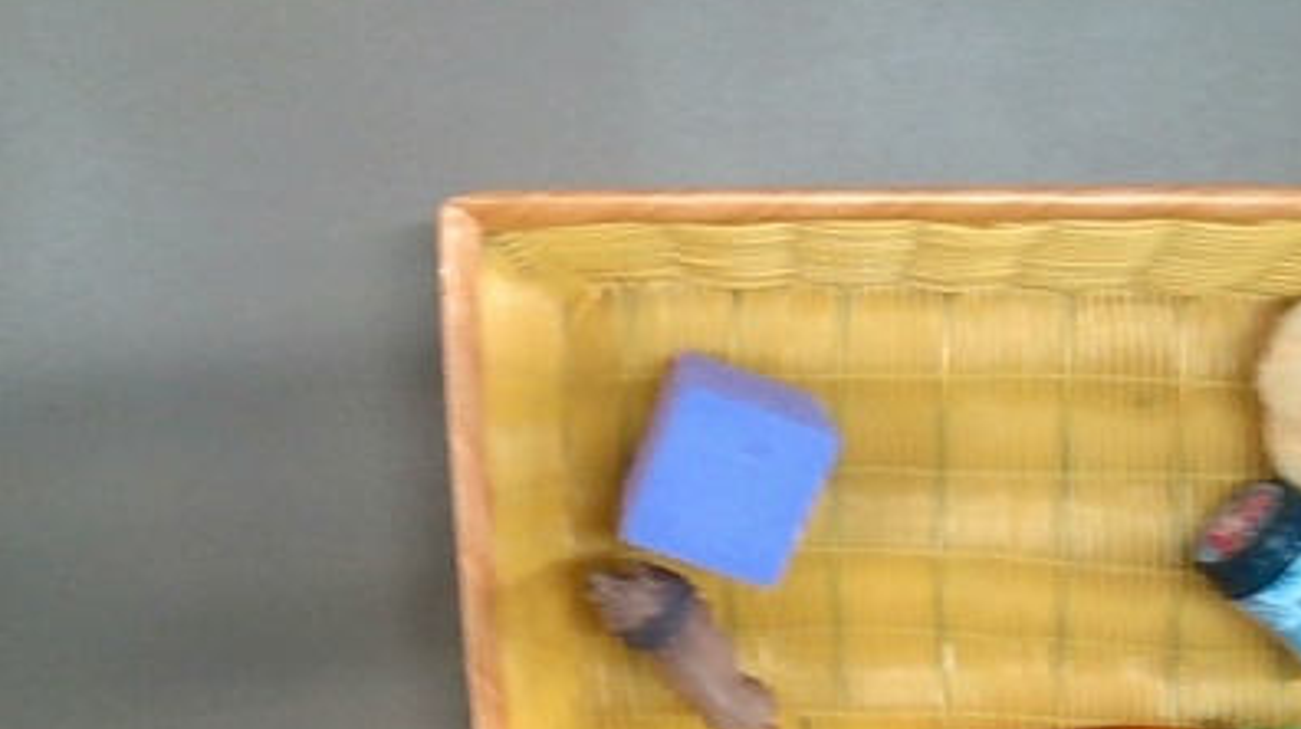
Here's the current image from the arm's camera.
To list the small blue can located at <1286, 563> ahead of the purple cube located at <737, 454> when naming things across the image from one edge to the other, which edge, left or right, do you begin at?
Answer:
right
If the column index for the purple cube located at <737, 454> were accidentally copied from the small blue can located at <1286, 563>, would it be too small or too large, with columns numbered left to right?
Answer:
too large
